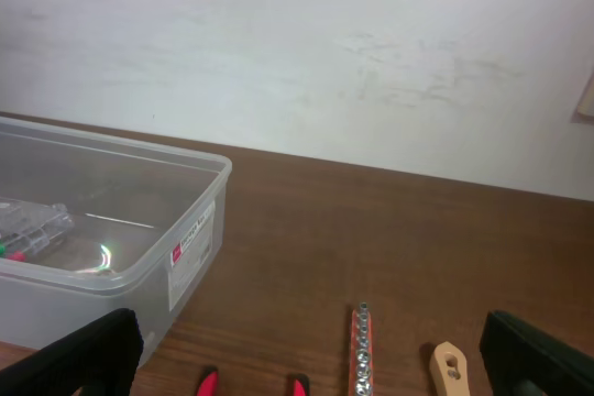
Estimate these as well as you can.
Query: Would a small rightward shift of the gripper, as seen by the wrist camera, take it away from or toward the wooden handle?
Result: Toward.
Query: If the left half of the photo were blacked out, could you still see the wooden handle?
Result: Yes.
